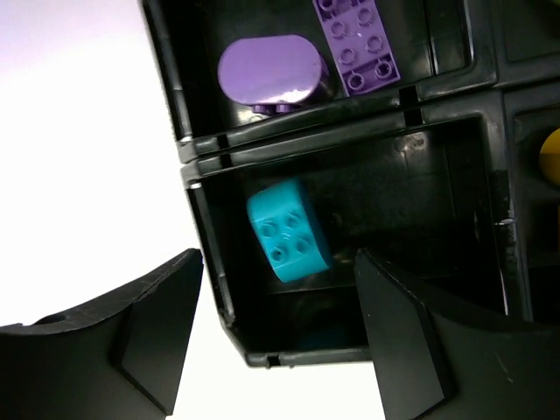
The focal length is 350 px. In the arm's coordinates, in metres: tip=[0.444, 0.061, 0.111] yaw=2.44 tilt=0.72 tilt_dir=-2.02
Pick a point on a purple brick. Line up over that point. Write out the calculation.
Purple brick: pixel (351, 22)
Where the gripper would land: (300, 227)
Error right in the image ≈ 0.028 m
Error up in the image ≈ 0.118 m
Image right, in the arm's axes = (cos(yaw), sin(yaw)) = (cos(2.44), sin(2.44)) = (-0.764, 0.645)
Image up, in the arm's axes = (-sin(yaw), cos(yaw)) = (-0.645, -0.764)
Move = error right × image right + error up × image up = 0.028 × (-0.764, 0.645) + 0.118 × (-0.645, -0.764) = (-0.098, -0.072) m
Target = tip + move = (0.444, 0.061) + (-0.098, -0.072) = (0.346, -0.011) m
Distance to move = √((-0.098)² + (-0.072)²) = 0.122 m
Already lined up (within 0.02 m)? 0.122 ≥ 0.02, so no
